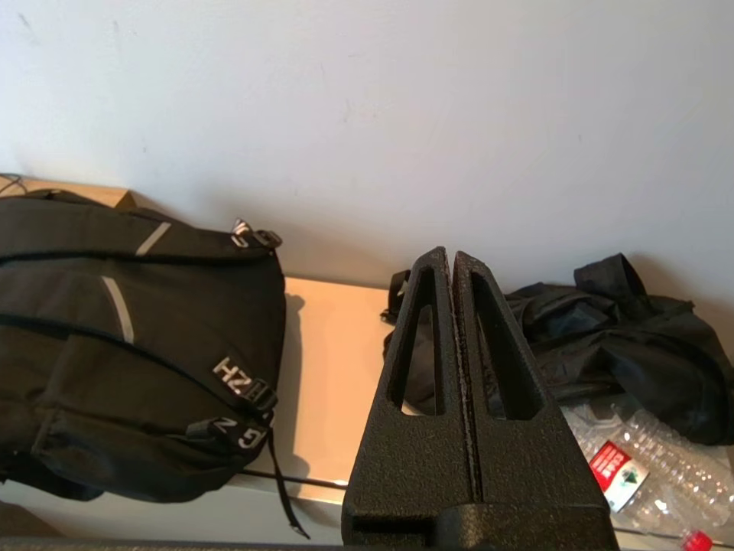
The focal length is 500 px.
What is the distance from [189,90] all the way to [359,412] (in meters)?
0.479

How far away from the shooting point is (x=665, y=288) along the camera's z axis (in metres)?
0.723

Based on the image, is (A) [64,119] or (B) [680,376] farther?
(A) [64,119]

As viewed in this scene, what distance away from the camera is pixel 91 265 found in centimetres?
55.4

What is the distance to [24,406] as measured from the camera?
1.602 ft

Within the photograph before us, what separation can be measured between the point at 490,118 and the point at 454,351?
565mm

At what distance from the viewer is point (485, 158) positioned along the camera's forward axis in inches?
25.08

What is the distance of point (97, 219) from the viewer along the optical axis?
60.4 cm

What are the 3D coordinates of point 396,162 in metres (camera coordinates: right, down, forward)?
(0.041, -0.151, 0.673)

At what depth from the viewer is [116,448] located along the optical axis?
483mm

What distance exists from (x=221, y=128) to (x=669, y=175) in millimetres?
589

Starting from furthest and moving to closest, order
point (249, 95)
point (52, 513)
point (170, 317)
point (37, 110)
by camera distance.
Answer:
point (52, 513) > point (37, 110) > point (249, 95) > point (170, 317)

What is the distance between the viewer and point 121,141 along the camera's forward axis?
2.444ft

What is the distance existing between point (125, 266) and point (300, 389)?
11.10 inches

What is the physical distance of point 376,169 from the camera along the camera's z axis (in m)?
0.685

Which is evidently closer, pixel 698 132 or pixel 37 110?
pixel 698 132

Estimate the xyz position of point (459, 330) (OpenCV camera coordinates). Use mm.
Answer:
(18, 11, 96)

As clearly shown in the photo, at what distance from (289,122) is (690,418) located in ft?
2.077

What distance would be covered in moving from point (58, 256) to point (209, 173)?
0.253 meters

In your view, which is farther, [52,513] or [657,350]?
[52,513]

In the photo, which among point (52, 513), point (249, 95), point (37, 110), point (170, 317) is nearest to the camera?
point (170, 317)

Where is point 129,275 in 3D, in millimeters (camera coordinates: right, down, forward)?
(-256, 1, 562)

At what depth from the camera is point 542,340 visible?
67.1cm
